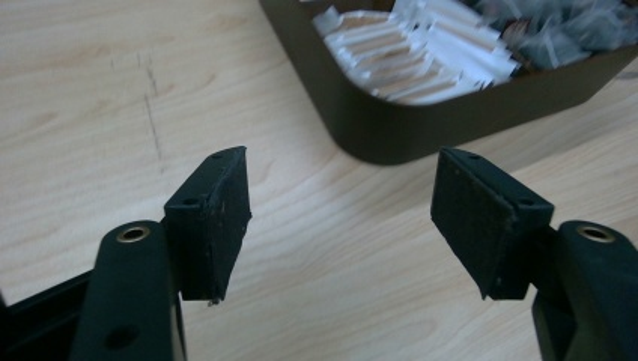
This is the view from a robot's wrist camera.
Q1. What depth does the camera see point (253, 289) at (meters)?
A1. 0.182 meters

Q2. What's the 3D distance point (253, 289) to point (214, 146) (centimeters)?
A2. 10.3 centimeters

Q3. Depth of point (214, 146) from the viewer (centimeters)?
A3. 22.8 centimeters

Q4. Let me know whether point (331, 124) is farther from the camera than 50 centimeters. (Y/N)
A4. N

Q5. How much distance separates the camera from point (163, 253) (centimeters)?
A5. 6.6 centimeters

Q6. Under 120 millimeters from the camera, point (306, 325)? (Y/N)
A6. N

